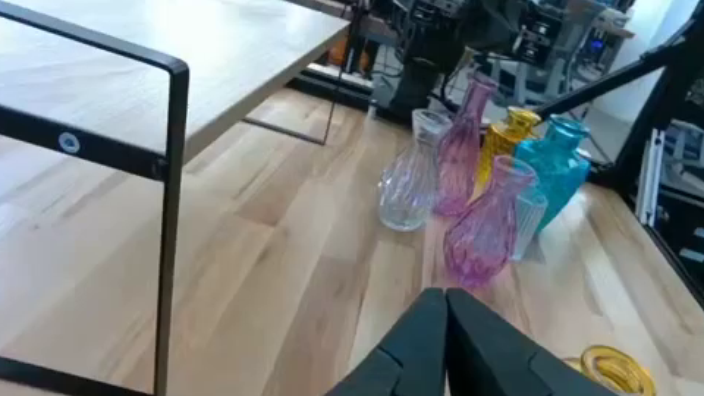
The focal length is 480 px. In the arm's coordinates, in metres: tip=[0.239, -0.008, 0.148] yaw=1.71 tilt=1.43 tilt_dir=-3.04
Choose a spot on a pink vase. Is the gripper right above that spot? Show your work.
Pink vase: at (480, 236)
Where the gripper would land: below the picture
Gap right in the picture ≈ 0.084 m
Gap up in the picture ≈ 0.259 m
Picture right, in the arm's axes = (cos(yaw), sin(yaw)) = (cos(1.71), sin(1.71)) = (-0.139, 0.990)
Picture up, in the arm's axes = (-sin(yaw), cos(yaw)) = (-0.990, -0.139)
Move = gap right × picture right + gap up × picture up = 0.084 × (-0.139, 0.990) + 0.259 × (-0.990, -0.139) = (-0.268, 0.047) m
Goal = tip + move = (0.239, -0.008) + (-0.268, 0.047) = (-0.029, 0.039) m
Length of the move = √((-0.268)² + 0.047²) = 0.272 m
Lined up (within 0.02 m)? 0.272 ≥ 0.02, so no
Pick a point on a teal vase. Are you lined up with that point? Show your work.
Teal vase: at (552, 156)
Where the gripper would land: below the picture
Gap right in the picture ≈ 0.167 m
Gap up in the picture ≈ 0.392 m
Picture right, in the arm's axes = (cos(yaw), sin(yaw)) = (cos(1.71), sin(1.71)) = (-0.139, 0.990)
Picture up, in the arm's axes = (-sin(yaw), cos(yaw)) = (-0.990, -0.139)
Move = gap right × picture right + gap up × picture up = 0.167 × (-0.139, 0.990) + 0.392 × (-0.990, -0.139) = (-0.411, 0.111) m
Goal = tip + move = (0.239, -0.008) + (-0.411, 0.111) = (-0.172, 0.103) m
Length of the move = √((-0.411)² + 0.111²) = 0.426 m
Lined up (within 0.02 m)? 0.426 ≥ 0.02, so no
